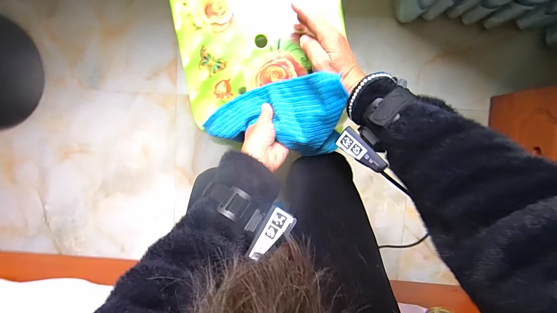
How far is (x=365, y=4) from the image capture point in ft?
2.95

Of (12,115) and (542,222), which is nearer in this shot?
(542,222)

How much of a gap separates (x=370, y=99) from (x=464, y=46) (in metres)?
0.84

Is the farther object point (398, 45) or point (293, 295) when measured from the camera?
point (398, 45)

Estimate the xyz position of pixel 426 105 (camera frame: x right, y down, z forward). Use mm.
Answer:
(156, -54, 273)

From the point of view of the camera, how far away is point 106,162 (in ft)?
3.08

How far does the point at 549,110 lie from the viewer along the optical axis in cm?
66.6

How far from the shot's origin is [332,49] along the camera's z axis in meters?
0.32

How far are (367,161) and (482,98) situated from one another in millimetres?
842

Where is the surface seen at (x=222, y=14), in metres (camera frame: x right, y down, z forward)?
(-0.090, -0.228, 0.416)

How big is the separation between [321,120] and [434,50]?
774 mm

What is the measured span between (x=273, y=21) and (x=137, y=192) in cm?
81.1

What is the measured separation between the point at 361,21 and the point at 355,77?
0.75 m

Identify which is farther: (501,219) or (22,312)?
(22,312)

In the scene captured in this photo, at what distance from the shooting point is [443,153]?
236mm

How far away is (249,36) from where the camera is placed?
416 millimetres

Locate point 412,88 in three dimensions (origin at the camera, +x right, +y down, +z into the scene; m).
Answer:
(0.469, -0.237, 0.904)

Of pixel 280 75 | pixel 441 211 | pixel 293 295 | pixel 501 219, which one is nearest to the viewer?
pixel 293 295

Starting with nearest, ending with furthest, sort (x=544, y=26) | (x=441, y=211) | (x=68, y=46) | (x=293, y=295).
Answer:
(x=293, y=295) < (x=441, y=211) < (x=544, y=26) < (x=68, y=46)

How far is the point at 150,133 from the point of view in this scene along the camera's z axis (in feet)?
3.00

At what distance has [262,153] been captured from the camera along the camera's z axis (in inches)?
13.51

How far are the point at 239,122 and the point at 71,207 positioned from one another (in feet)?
3.04

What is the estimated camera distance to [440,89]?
0.89 metres
